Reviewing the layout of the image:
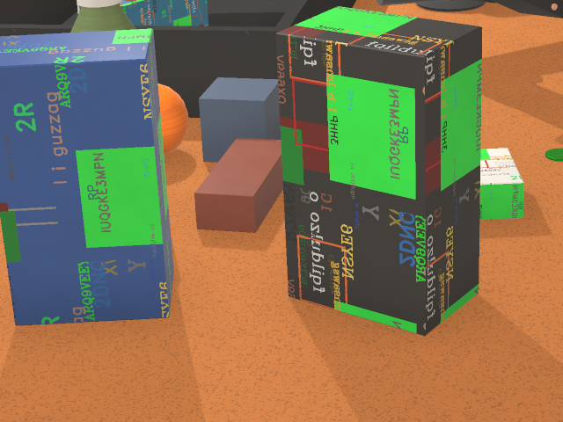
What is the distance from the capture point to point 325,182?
0.784 m

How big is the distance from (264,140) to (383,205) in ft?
0.841

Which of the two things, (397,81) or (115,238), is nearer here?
(397,81)

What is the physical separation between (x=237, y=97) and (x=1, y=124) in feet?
0.954

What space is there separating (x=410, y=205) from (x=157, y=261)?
154mm

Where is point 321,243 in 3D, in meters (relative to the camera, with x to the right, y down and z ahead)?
(0.023, 0.019, 0.802)

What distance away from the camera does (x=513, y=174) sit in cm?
92.5

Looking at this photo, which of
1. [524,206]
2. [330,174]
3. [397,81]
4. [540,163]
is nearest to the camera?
[397,81]

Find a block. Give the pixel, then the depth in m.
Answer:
[241,186], 0.927 m

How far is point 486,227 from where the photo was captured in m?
0.913

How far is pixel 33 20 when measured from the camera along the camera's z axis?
4.381 feet

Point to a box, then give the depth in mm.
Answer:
(84,178), 778 mm

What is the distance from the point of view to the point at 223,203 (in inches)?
36.15

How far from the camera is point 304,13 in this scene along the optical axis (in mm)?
1168

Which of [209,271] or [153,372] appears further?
[209,271]

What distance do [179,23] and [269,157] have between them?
30.1cm

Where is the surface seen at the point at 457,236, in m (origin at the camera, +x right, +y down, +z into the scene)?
(0.101, 0.015, 0.788)

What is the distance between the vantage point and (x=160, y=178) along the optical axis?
2.636ft

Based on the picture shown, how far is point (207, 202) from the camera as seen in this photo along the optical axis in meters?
0.921
